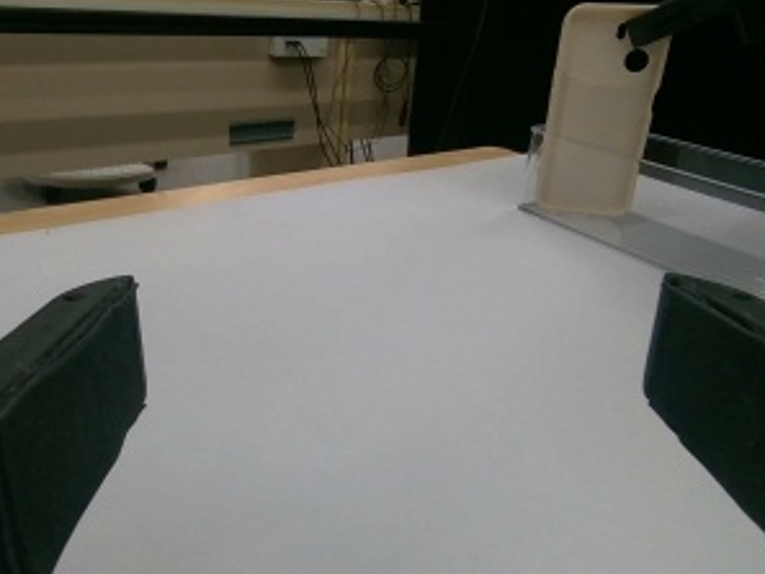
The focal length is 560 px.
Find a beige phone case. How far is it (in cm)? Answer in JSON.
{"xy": [606, 75], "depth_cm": 45.6}
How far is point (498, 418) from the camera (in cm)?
25.2
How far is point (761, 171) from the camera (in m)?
0.414
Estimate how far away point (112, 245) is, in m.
0.377
